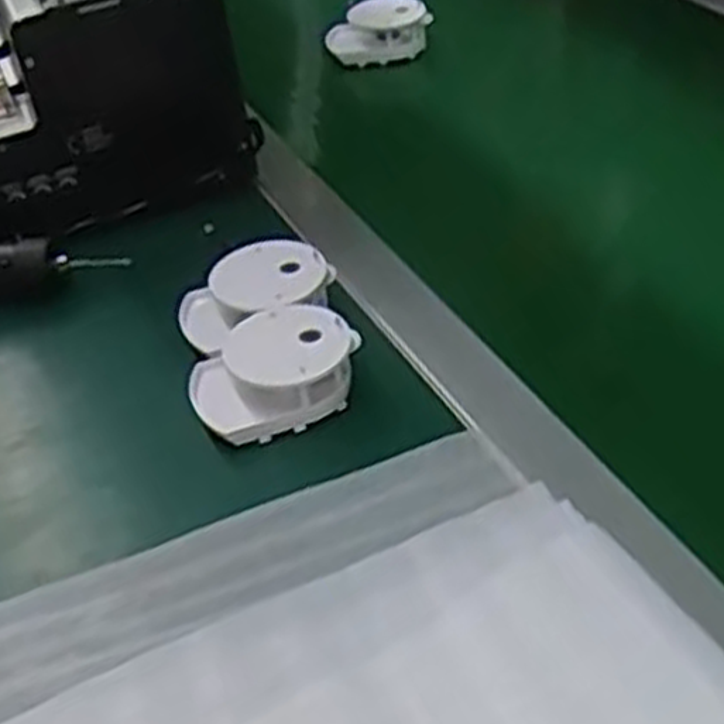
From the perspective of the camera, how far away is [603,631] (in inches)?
16.43

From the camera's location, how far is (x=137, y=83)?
680 mm

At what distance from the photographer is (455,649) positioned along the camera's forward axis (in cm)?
42.5

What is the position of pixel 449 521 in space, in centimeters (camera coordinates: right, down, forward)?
(3.8, 7.0, 48.1)

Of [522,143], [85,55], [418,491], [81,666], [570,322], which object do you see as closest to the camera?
[81,666]

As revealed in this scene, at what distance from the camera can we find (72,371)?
1.956ft

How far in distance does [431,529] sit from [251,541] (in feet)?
0.265

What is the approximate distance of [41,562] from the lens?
0.495 m

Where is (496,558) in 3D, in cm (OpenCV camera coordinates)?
(5.6, 8.2, 45.9)

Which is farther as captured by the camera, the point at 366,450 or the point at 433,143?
the point at 433,143

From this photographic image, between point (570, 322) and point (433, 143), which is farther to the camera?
point (570, 322)

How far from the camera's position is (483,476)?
1.675 feet

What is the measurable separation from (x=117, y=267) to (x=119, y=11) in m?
0.153

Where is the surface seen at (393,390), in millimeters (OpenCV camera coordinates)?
(16, 14, 550)

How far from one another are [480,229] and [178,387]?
1.028m

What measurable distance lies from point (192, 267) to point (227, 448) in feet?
0.432

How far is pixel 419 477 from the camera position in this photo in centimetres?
51.3

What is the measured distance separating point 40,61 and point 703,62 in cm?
96.1

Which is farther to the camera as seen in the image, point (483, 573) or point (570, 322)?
point (570, 322)

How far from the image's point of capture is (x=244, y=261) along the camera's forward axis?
2.017 feet

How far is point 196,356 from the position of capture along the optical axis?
1.910ft

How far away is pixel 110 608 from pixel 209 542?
5.2cm

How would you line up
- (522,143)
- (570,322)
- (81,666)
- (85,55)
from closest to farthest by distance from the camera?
(81,666)
(85,55)
(522,143)
(570,322)
